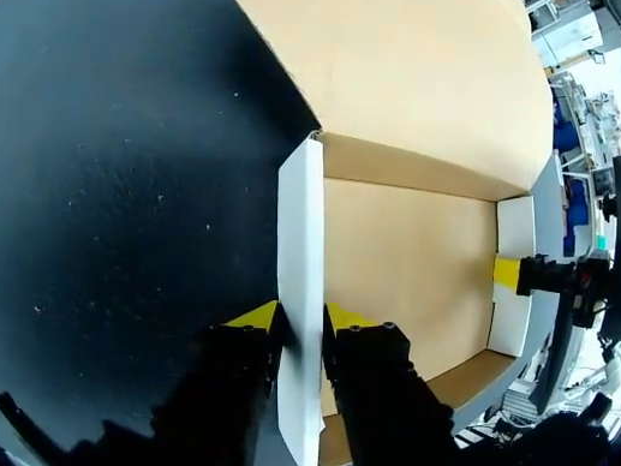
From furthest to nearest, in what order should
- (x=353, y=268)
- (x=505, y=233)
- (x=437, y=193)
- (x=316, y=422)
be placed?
1. (x=505, y=233)
2. (x=437, y=193)
3. (x=353, y=268)
4. (x=316, y=422)

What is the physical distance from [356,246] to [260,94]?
0.089 meters

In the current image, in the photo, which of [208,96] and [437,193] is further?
[437,193]

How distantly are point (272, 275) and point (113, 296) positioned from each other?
7.3 cm

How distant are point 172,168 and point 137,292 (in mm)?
55

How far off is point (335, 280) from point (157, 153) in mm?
100

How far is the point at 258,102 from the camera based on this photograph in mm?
109

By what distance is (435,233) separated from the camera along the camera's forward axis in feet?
0.475

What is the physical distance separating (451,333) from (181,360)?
0.559ft

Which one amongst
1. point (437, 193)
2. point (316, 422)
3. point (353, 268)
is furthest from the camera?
point (437, 193)

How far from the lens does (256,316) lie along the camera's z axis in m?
0.091

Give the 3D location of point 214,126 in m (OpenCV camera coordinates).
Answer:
(-0.043, -0.047, 0.101)

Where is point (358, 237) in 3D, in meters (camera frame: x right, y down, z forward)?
(0.023, 0.002, 0.122)

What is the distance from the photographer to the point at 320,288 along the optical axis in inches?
3.36

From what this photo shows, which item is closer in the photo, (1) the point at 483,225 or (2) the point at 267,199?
(2) the point at 267,199

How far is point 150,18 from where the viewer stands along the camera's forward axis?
8.3cm

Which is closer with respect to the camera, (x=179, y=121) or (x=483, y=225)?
(x=179, y=121)

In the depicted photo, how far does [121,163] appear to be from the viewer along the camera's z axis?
8.5 centimetres

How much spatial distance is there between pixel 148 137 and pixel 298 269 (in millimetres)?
86

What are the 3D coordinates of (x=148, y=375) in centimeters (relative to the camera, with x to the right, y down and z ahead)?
(-7.4, 6.8, 8.6)

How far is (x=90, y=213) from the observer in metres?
0.079

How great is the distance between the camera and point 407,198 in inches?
5.31

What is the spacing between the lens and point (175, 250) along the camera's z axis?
95 millimetres
